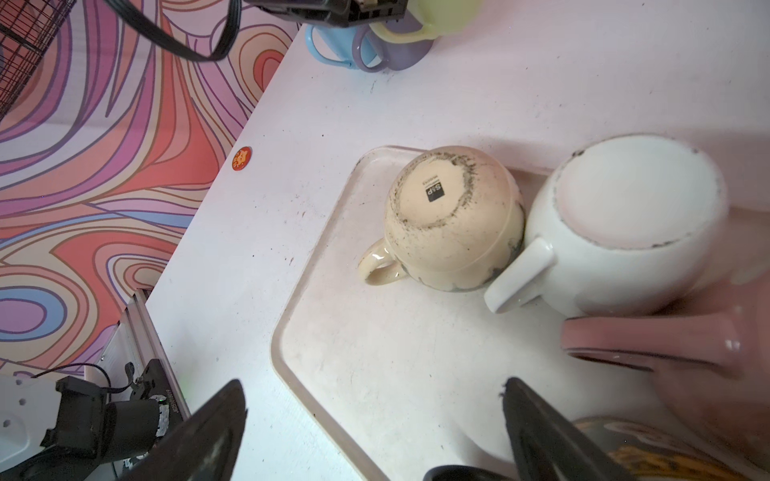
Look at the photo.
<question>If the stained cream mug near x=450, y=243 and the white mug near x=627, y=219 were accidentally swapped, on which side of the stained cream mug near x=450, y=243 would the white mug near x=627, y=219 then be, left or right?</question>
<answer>left</answer>
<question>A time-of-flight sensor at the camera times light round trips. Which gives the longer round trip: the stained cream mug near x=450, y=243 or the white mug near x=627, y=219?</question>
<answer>the stained cream mug</answer>
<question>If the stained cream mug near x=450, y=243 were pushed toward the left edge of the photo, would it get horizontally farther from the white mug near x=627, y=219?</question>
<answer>yes</answer>
